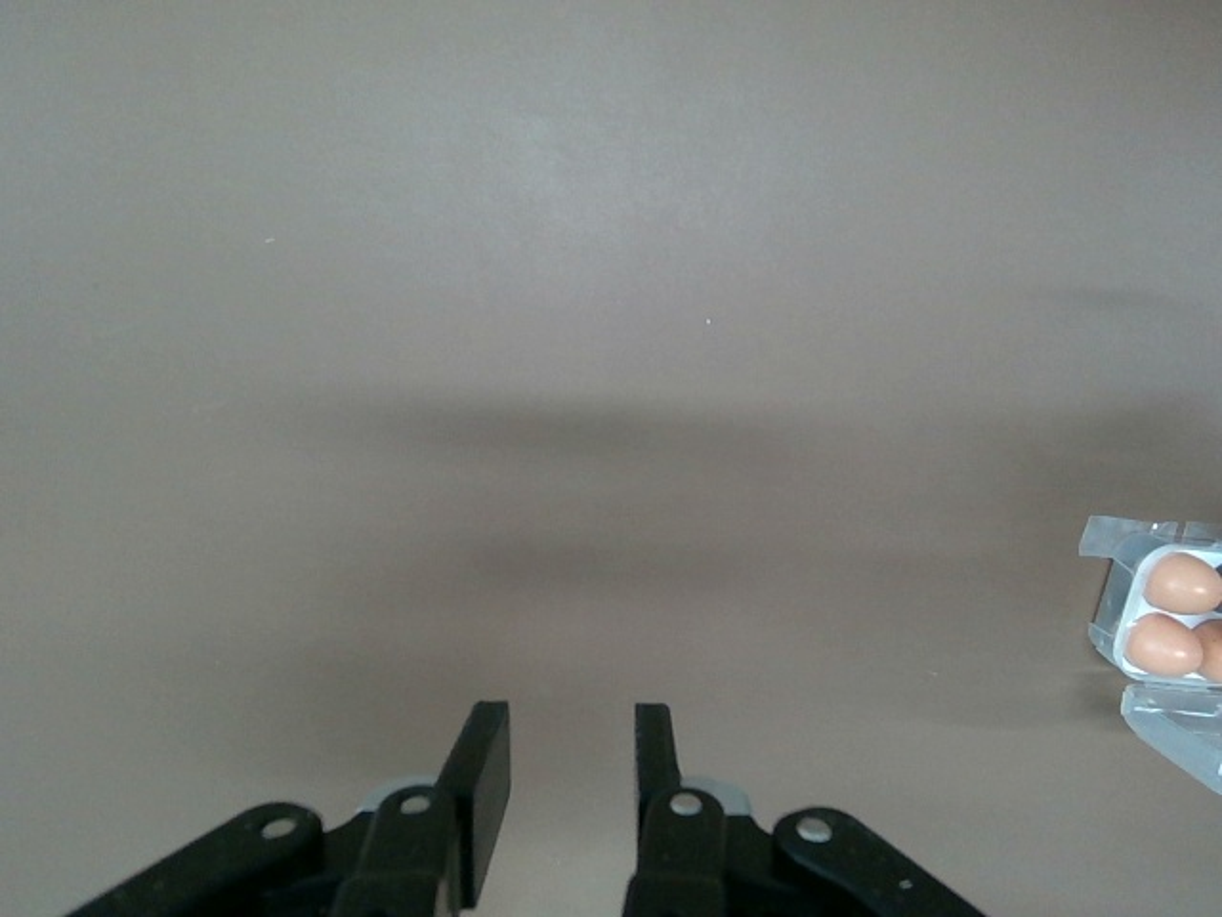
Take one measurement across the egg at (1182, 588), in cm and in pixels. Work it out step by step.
Physical span ≈ 4.2 cm
Endpoints: (1182, 553), (1182, 614)
Span in the image = 614 - 553 = 61 px
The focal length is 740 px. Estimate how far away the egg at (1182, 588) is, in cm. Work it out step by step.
Distance from the camera = focal length * physical span / span in the image = 740 * 4.2 / 61 = 51.0 cm
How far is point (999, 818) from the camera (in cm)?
58.0
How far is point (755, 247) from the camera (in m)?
0.459
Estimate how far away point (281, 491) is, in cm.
48.2
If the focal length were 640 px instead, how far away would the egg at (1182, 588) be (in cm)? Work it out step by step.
Distance from the camera = focal length * physical span / span in the image = 640 * 4.2 / 61 = 44.1 cm
